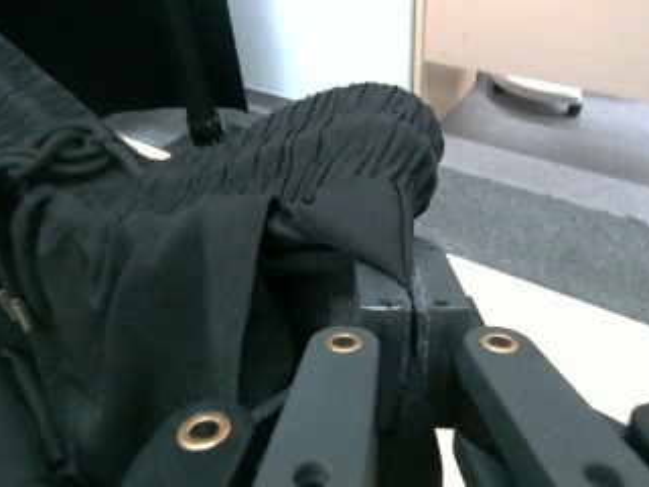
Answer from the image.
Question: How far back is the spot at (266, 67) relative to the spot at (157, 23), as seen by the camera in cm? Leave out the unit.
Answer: 37

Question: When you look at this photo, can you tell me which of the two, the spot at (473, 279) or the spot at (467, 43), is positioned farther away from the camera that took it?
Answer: spot at (467, 43)

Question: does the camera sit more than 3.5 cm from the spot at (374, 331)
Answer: yes

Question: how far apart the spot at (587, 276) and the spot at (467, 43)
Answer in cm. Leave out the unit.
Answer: 75

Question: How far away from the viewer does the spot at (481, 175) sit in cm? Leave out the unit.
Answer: 143

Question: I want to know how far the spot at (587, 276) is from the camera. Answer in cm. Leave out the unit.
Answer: 109

